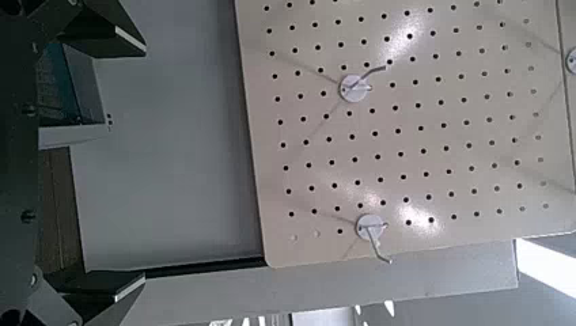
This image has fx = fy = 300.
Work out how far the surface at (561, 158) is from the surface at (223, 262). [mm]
453 mm
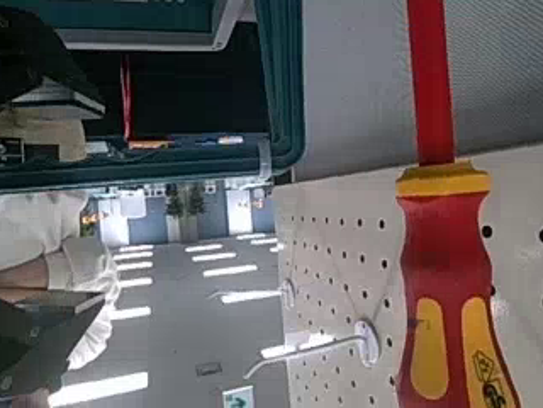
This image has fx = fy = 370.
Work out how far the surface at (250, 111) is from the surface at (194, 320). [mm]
2762 mm
